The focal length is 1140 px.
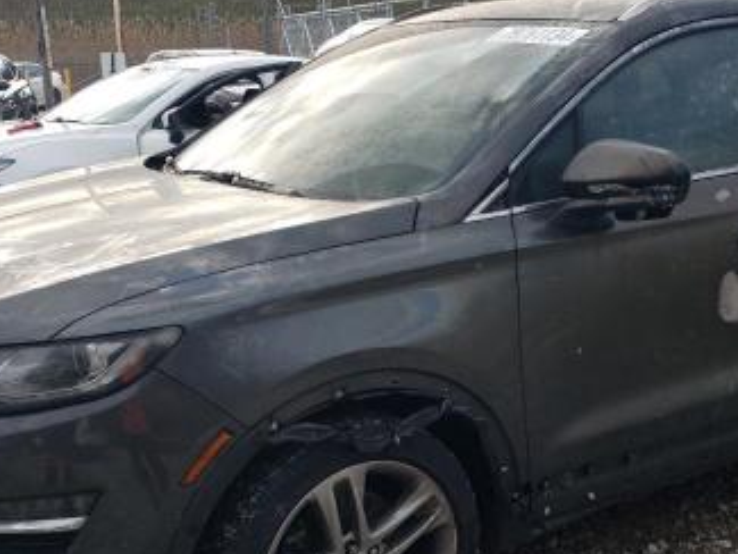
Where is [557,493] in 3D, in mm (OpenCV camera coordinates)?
(535, 615, 3175)

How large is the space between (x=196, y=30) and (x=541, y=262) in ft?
140

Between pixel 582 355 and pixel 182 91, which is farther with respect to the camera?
pixel 182 91

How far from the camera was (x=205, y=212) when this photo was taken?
10.3ft

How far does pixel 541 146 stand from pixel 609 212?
0.87 ft

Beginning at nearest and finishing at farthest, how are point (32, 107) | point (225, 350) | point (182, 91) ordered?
point (225, 350)
point (182, 91)
point (32, 107)

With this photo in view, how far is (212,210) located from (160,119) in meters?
5.20

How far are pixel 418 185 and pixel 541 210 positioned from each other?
34 centimetres

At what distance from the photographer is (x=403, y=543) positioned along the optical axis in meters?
2.89

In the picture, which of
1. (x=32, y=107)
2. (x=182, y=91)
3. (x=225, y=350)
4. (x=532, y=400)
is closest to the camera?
(x=225, y=350)

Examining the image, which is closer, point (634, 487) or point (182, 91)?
point (634, 487)

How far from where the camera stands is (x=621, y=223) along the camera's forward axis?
3200mm

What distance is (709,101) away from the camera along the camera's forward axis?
3.53 metres

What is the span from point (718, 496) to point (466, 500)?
1.62 metres

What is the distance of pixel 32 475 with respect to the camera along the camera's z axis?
2.46 m

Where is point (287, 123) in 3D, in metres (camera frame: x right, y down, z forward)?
(-0.26, -0.50, 3.84)

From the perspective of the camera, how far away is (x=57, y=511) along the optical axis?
2.48 meters

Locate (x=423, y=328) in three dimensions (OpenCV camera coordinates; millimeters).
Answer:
(136, 127, 2830)

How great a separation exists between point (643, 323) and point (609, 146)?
558 mm

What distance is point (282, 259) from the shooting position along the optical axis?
9.02ft

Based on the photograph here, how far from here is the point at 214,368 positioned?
2.55m

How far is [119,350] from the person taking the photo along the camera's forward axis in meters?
2.51
